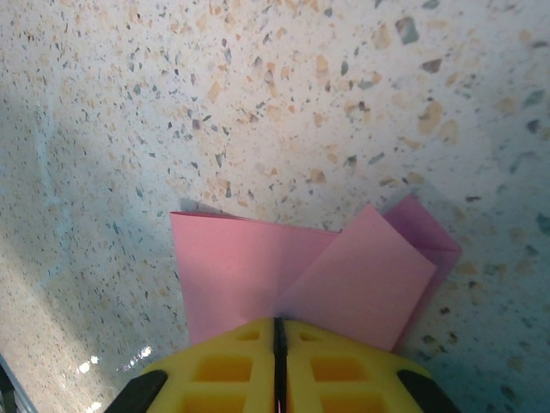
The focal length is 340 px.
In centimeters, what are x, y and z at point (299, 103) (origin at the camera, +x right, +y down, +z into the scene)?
(0.5, -2.3, 7.4)

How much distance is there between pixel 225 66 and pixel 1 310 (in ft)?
1.101

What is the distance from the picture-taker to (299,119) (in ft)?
0.246

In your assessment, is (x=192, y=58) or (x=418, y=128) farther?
(x=192, y=58)

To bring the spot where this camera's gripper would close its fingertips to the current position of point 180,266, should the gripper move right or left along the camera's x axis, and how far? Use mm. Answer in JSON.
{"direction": "left", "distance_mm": 33}

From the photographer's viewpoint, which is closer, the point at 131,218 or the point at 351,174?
the point at 351,174

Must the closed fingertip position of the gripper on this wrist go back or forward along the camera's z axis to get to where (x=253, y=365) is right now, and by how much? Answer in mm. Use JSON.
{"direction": "back", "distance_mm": 27}

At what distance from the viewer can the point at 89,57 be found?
0.119m

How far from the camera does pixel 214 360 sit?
71 mm

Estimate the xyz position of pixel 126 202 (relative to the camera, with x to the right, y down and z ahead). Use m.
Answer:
(-0.056, -0.003, 0.127)

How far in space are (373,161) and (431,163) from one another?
0.011 m

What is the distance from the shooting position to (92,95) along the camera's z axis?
0.124 m

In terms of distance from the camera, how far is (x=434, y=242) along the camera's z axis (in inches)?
2.50

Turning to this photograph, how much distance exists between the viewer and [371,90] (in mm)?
64

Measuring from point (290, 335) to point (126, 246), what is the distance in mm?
86

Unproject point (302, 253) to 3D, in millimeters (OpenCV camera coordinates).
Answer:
(6, 10, 81)

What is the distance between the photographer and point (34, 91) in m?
0.153

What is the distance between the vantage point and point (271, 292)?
0.293ft

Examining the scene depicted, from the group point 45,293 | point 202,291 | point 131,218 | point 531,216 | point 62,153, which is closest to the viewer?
point 531,216

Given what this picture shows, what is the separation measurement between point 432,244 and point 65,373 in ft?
0.846

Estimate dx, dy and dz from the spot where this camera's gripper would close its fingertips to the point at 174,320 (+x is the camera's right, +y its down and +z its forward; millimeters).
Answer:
(-40, 7, 33)

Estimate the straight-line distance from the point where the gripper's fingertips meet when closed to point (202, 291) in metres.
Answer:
0.030

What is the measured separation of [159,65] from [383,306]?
0.293 ft

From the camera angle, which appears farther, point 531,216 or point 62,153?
point 62,153

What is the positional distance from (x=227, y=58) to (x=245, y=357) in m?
0.070

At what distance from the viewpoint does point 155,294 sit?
0.130m

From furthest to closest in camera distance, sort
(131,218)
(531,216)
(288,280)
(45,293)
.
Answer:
(45,293)
(131,218)
(288,280)
(531,216)
